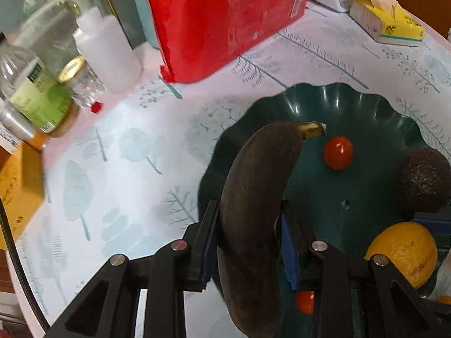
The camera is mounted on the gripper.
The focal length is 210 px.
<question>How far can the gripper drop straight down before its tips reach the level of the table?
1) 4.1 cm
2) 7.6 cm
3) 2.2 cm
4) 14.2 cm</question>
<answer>1</answer>
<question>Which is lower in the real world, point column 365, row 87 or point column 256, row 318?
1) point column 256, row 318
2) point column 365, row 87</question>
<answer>2</answer>
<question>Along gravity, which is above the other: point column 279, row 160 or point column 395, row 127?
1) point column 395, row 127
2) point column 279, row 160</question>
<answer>2</answer>
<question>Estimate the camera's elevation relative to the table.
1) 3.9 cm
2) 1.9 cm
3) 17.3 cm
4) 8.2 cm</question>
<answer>3</answer>
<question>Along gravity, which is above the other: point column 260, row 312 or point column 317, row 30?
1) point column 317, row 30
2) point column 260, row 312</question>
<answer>2</answer>
